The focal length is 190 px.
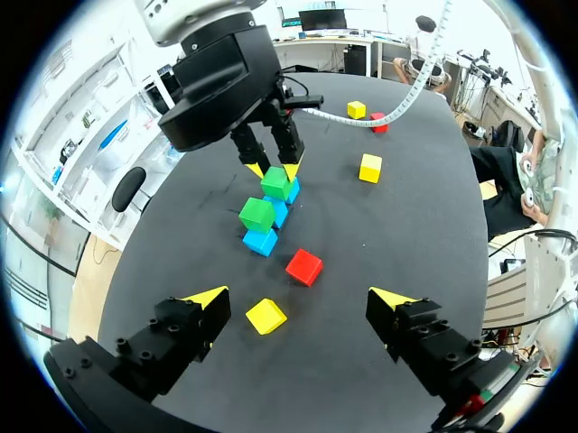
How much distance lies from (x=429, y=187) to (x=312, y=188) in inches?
7.80

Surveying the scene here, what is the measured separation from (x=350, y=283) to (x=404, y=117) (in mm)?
404

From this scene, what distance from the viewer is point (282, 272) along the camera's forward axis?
235mm

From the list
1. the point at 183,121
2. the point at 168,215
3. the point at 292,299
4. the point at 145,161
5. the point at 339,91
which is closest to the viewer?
the point at 183,121

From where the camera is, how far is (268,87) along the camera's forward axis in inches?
4.68

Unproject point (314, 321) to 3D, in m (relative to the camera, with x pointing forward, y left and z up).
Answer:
(0.199, -0.020, -0.118)

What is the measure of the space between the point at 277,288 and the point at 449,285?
0.756 feet

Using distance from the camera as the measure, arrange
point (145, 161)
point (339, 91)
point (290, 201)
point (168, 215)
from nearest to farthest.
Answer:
point (290, 201) < point (168, 215) < point (339, 91) < point (145, 161)

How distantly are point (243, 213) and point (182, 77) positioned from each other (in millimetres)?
162

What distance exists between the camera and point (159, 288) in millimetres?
247

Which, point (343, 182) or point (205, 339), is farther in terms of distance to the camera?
point (343, 182)

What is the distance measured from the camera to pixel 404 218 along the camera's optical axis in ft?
0.790

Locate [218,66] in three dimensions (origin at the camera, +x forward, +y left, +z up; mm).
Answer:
(89, 54, 106)

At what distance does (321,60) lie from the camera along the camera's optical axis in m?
2.184

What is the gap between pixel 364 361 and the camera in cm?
16.4

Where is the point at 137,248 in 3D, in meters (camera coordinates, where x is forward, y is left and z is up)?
(0.295, 0.340, -0.059)

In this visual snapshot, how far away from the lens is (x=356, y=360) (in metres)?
0.166

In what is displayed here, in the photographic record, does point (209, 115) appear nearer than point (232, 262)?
Yes

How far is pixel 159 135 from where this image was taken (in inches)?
51.08

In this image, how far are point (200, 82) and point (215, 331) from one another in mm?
161

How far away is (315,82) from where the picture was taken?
1.676ft

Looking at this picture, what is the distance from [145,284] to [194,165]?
0.280m

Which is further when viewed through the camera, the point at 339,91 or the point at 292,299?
the point at 339,91
